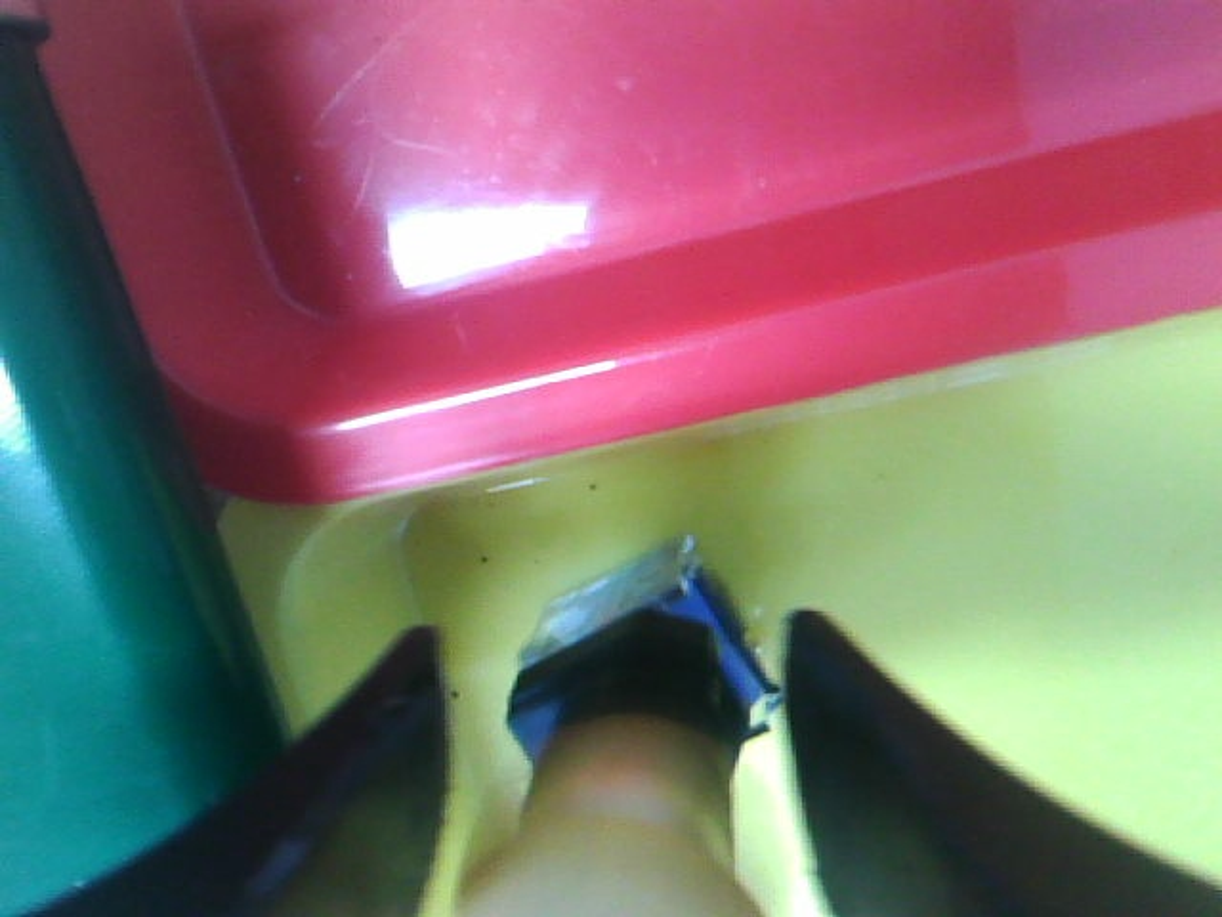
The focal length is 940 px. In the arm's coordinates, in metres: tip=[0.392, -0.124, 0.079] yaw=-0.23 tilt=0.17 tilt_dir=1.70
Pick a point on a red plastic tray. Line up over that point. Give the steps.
Red plastic tray: pixel (434, 239)
Going straight down, the gripper lands at: (644, 535)
Gap right in the image ≈ -0.036 m
Gap up in the image ≈ 0.056 m
Image right, in the arm's axes = (cos(yaw), sin(yaw)) = (cos(-0.23), sin(-0.23)) = (0.974, -0.228)
Image up, in the arm's axes = (-sin(yaw), cos(yaw)) = (0.228, 0.974)
Move = gap right * image right + gap up * image up = -0.036 * (0.974, -0.228) + 0.056 * (0.228, 0.974) = (-0.022, 0.063) m
Target = tip + move = (0.392, -0.124) + (-0.022, 0.063) = (0.370, -0.061) m
Length of the move = sqrt((-0.022)^2 + 0.063^2) = 0.067 m
Lined up before moving (within 0.02 m)? 0.067 >= 0.02, so no
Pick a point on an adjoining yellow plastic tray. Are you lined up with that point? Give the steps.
Adjoining yellow plastic tray: pixel (1003, 524)
Going straight down, the gripper lands at: (644, 535)
Gap right in the image ≈ 0.067 m
Gap up in the image ≈ 0.002 m
Image right, in the arm's axes = (cos(yaw), sin(yaw)) = (cos(-0.23), sin(-0.23)) = (0.974, -0.228)
Image up, in the arm's axes = (-sin(yaw), cos(yaw)) = (0.228, 0.974)
Move = gap right * image right + gap up * image up = 0.067 * (0.974, -0.228) + 0.002 * (0.228, 0.974) = (0.066, -0.013) m
Target = tip + move = (0.392, -0.124) + (0.066, -0.013) = (0.458, -0.137) m
Length of the move = sqrt(0.066^2 + (-0.013)^2) = 0.067 m
Lined up (within 0.02 m)? 0.067 >= 0.02, so no
